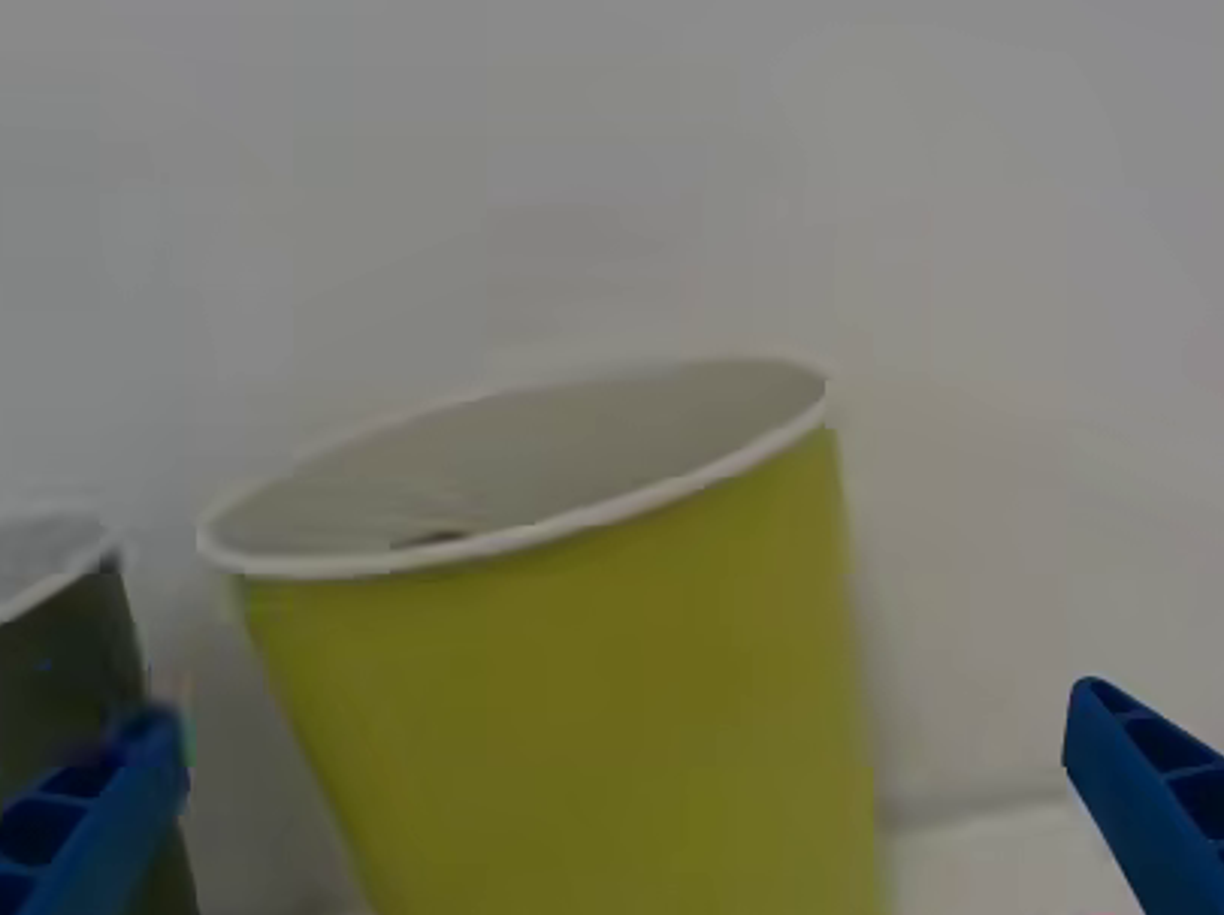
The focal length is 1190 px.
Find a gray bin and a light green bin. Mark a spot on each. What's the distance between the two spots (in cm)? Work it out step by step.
Gray bin: at (25, 683), depth ~ 32.8 cm
Light green bin: at (602, 807), depth ~ 31.1 cm
Difference across the image ~ 16.3 cm
Depth difference = 32.8 - 31.1 = 1.7 cm
Distance = sqrt(difference across the image**2 + depth difference**2) = sqrt(16.3**2 + 1.7**2) = 16.4 cm
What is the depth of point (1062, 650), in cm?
50.5
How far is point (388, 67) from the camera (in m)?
0.459
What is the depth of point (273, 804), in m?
0.548
